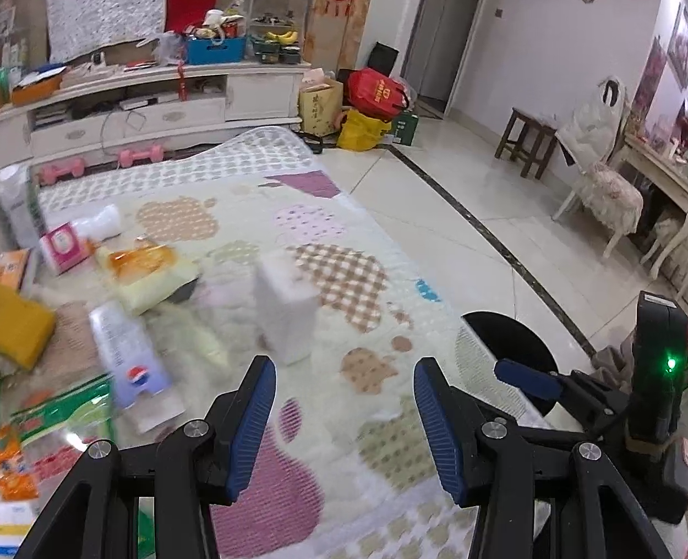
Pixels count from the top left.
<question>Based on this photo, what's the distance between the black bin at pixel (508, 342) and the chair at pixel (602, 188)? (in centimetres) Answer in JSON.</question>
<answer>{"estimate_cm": 172.1}</answer>
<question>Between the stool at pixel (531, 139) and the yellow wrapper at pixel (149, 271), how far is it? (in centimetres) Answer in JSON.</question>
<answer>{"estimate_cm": 296.7}</answer>
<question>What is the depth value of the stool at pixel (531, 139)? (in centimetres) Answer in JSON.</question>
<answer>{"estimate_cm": 235.5}</answer>
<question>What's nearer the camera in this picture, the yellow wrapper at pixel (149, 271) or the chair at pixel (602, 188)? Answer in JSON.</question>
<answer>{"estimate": "yellow wrapper"}</answer>
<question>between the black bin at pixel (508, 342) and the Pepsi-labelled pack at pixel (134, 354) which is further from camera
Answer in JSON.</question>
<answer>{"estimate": "black bin"}</answer>
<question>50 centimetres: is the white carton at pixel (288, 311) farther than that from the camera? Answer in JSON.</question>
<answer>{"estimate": false}</answer>
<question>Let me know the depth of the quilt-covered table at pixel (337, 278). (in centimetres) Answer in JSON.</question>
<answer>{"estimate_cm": 37.8}</answer>
